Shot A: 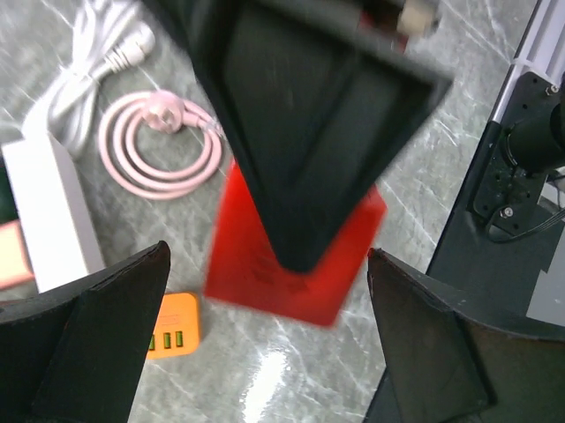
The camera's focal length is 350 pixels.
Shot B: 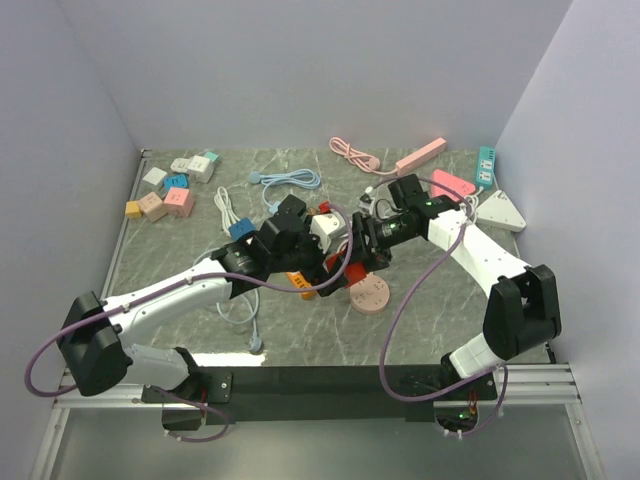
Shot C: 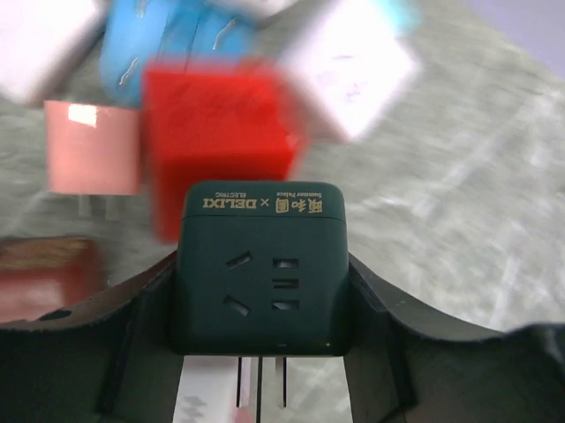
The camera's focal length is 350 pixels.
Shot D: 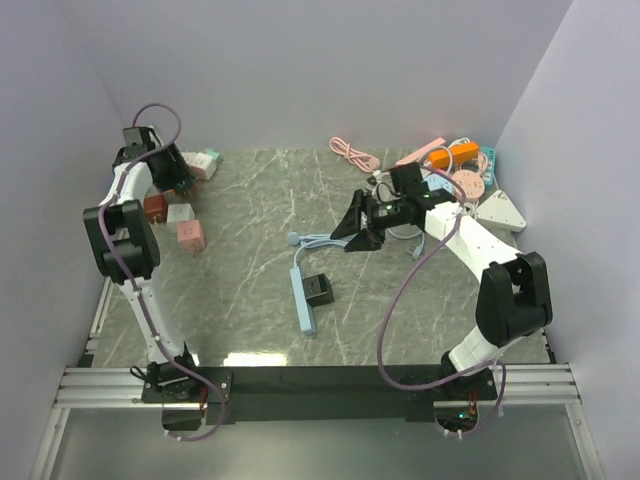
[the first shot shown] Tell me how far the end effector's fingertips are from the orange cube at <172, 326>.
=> 17.0 cm
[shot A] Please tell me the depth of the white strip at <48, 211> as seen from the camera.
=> 23.7 cm
